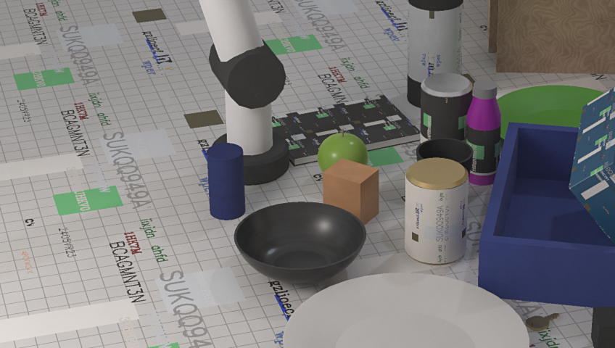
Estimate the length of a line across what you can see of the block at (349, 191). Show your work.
Physical span: about 6.9 cm
Endpoints: (323, 191), (378, 191)
Apparent span = 378 - 323 = 55 px
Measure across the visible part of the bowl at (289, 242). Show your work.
Physical span: about 15.2 cm
Endpoints: (235, 242), (364, 242)
Apparent span = 364 - 235 = 129 px
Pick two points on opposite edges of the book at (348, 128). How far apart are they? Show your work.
Physical span: about 17.2 cm
Endpoints: (287, 140), (406, 117)
Apparent span = sqrt((406 - 287)^2 + (140 - 117)^2) = 121 px
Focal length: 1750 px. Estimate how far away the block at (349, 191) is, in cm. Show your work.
Depth = focal length * physical span / apparent span = 1750 * 6.9 / 55 = 219.5 cm
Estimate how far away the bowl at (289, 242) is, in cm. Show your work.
Depth = focal length * physical span / apparent span = 1750 * 15.2 / 129 = 206.2 cm
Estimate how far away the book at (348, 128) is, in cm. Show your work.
Depth = focal length * physical span / apparent span = 1750 * 17.2 / 121 = 248.8 cm
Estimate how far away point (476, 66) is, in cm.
256.0
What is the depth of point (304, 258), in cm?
209.1
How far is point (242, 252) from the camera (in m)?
2.025
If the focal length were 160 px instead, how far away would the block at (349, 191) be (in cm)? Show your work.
Depth = focal length * physical span / apparent span = 160 * 6.9 / 55 = 20.1 cm
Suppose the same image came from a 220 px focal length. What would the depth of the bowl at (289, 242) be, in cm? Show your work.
Depth = focal length * physical span / apparent span = 220 * 15.2 / 129 = 25.9 cm
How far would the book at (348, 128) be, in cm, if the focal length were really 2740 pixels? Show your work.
Depth = focal length * physical span / apparent span = 2740 * 17.2 / 121 = 389.5 cm
